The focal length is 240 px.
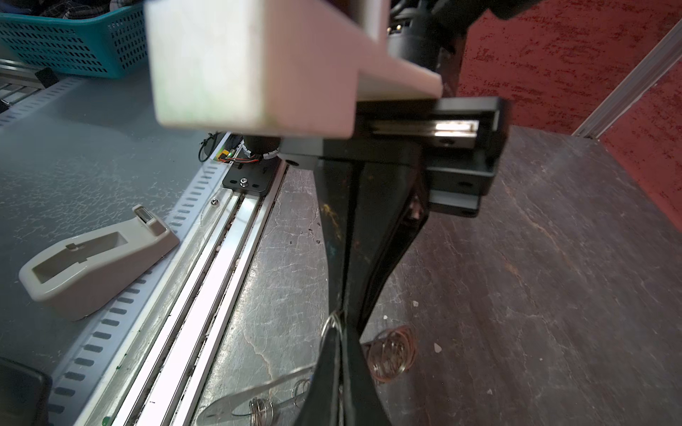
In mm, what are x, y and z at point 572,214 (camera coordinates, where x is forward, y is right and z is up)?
(422, 416, -10)

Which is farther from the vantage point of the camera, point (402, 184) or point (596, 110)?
point (596, 110)

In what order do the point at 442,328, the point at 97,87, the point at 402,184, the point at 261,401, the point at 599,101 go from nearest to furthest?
the point at 402,184 < the point at 261,401 < the point at 442,328 < the point at 97,87 < the point at 599,101

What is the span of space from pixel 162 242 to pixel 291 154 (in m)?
0.259

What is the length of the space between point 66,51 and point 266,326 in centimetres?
62.0

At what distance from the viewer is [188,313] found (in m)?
0.271

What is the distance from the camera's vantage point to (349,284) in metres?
0.105

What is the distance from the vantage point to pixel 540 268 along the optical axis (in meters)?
0.347

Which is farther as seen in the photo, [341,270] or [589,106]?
[589,106]

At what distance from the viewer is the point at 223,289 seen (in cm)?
29.0

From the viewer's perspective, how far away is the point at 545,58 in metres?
0.540

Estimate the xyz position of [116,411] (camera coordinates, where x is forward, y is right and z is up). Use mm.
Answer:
(210, -194, -166)

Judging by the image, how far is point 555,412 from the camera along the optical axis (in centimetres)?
24.4

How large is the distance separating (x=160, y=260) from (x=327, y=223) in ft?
0.946

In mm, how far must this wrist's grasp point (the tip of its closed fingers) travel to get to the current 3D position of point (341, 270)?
28

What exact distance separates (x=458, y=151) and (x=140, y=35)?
0.712 metres

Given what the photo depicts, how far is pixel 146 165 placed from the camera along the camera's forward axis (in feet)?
1.255

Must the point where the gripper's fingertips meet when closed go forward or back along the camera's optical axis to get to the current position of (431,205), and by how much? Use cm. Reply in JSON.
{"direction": "forward", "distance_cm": 3.8}

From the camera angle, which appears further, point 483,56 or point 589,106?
point 589,106

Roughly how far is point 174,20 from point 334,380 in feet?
0.284

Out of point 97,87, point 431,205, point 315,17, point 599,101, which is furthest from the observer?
point 599,101

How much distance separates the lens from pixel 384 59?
0.056 m

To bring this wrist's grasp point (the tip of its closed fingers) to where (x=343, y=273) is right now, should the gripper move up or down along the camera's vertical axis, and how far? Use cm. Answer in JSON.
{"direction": "up", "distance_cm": 2.4}

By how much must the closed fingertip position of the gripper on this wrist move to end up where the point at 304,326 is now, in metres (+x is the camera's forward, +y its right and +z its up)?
(0.173, -0.036, -0.072)

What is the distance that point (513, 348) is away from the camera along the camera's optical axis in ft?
0.909

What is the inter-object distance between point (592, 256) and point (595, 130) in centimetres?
44.7

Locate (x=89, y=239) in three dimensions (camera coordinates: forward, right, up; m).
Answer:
(0.255, -0.265, -0.030)
